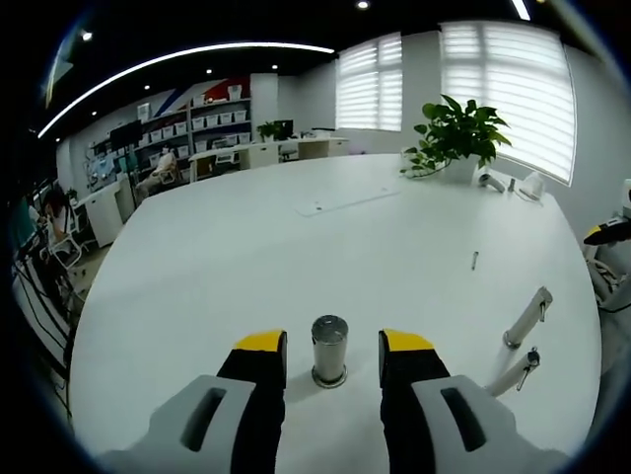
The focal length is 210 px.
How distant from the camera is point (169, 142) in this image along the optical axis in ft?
10.93

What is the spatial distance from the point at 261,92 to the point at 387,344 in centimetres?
568.3

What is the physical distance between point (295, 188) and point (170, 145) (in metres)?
5.00

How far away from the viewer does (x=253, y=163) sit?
2.57 meters

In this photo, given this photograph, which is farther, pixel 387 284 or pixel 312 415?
pixel 387 284

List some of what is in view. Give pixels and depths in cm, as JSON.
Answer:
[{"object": "bare pin", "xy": [328, 350], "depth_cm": 10.1}]

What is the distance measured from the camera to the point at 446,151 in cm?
63.7

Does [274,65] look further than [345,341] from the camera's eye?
Yes

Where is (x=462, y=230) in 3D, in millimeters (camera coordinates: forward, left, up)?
(340, -255, 21)

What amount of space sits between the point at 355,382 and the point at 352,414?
0.03m

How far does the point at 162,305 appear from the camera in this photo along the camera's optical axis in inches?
7.00

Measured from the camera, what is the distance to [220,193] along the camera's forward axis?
0.54 m

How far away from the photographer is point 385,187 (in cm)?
56.0

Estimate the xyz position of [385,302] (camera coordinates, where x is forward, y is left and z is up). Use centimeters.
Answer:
(20.1, -5.7, -6.2)

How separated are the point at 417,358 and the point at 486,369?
0.12 m

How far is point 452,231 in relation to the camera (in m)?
0.34

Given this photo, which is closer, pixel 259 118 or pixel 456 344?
pixel 456 344

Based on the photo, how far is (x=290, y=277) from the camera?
0.772 ft
